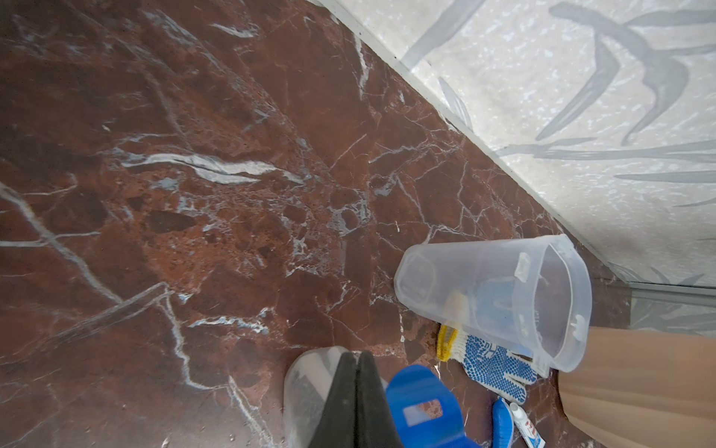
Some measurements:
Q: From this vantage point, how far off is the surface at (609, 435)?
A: approximately 35.1 centimeters
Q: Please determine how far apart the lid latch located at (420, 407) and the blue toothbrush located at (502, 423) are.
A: approximately 32.0 centimeters
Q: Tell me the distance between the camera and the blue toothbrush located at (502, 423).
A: approximately 31.8 centimeters
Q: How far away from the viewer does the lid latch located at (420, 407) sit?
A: approximately 9.9 centimeters
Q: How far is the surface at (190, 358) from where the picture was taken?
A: approximately 17.8 centimeters
